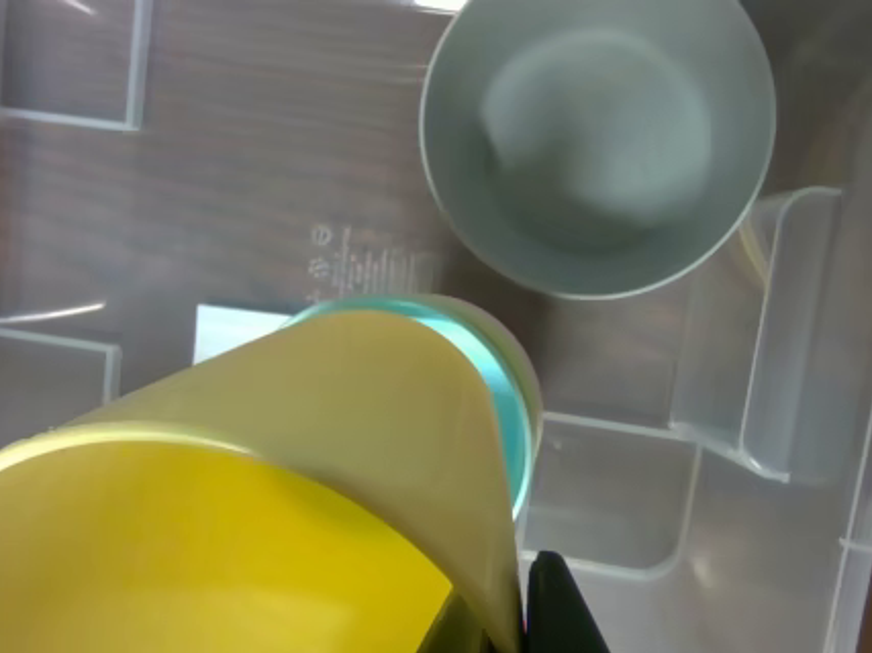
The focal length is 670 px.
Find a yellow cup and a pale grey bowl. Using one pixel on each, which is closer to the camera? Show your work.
Yellow cup: pixel (99, 578), depth ≈ 10.9 cm
Pale grey bowl: pixel (599, 105), depth ≈ 26.8 cm
Compare the depths: 10.9 < 26.8
Closer: yellow cup
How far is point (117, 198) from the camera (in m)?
0.31
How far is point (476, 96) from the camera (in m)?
0.26
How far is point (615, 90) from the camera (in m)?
0.27
